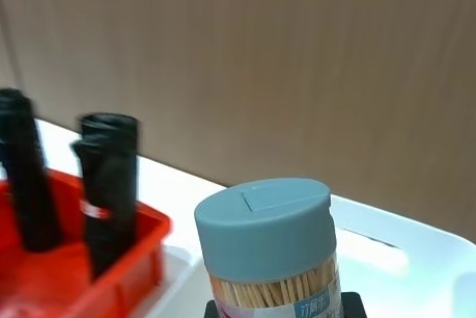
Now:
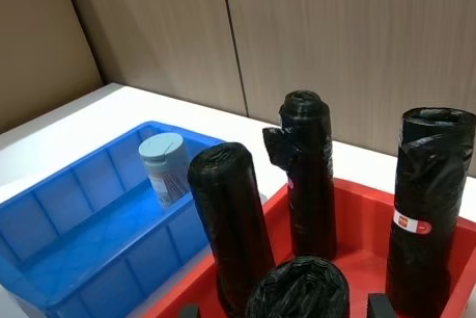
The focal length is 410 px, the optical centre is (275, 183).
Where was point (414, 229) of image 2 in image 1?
[93, 214]
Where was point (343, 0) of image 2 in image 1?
[101, 17]
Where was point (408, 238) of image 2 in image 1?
[90, 222]
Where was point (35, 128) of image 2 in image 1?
out of view
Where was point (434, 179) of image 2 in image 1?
[100, 171]
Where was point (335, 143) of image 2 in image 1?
hidden
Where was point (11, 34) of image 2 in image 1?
out of view
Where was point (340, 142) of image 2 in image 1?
hidden
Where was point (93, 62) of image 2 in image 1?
out of view
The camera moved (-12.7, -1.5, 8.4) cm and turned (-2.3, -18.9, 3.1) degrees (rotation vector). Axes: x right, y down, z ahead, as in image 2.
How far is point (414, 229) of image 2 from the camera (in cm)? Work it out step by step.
Same point in image 1: (93, 214)
Lens distortion: small
Without the rotation = (93, 214) rotated by (2.3, 18.9, -3.1) degrees = (240, 201)
Disparity in x = 240 - 414 = -174 px
Pixels from centre = 240 - 275 = -35 px
Depth = (focal length * move right - pixels from centre * move ahead) / disparity = (410 * (-12.7) - (-35) * 8.4) / (-174) = (-5207 - (-294)) / (-174) = -4913 / (-174) = 28.2 cm
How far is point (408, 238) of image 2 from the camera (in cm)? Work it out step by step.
Same point in image 1: (90, 222)
Lens distortion: small
Without the rotation = (90, 222) rotated by (2.3, 18.9, -3.1) degrees = (238, 208)
Disparity in x = 238 - 408 = -170 px
Pixels from centre = 238 - 275 = -37 px
Depth = (focal length * move right - pixels from centre * move ahead) / disparity = (410 * (-12.7) - (-37) * 8.4) / (-170) = (-5207 - (-310.8)) / (-170) = -4896.2 / (-170) = 28.8 cm
